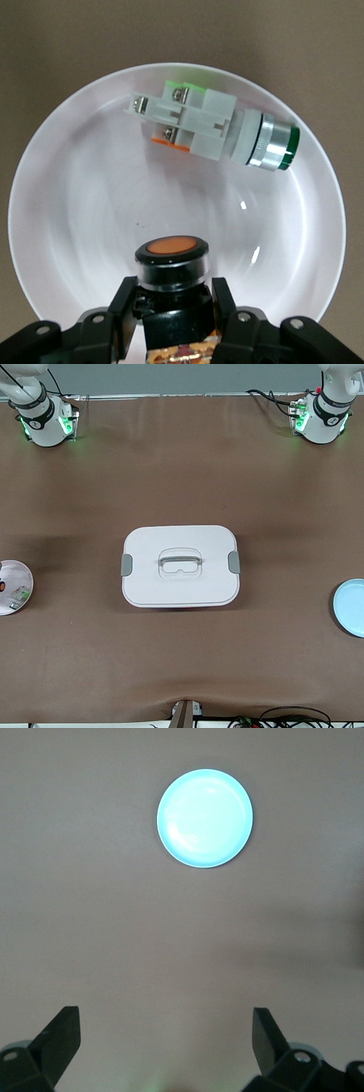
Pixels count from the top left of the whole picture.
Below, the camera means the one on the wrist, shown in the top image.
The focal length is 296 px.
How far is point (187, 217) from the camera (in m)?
0.175
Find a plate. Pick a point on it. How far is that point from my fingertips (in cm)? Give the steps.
Where the fingertips would meet: at (175, 291), depth ≈ 16.4 cm
Plate: at (64, 198), depth ≈ 17.6 cm
Ahead = object depth − fingertip depth = 17.6 − 16.4 = 1.2 cm
Right of the fingertips ≈ -6.7 cm
Down from the fingertips ≈ -5.1 cm
Distance = √(ahead² + right² + down²) = √(1.2² + (-6.7)² + (-5.1)²) = 8.5 cm
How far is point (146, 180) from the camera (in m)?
0.173
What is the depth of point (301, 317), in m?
0.112
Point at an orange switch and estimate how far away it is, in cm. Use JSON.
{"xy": [172, 268], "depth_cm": 12.6}
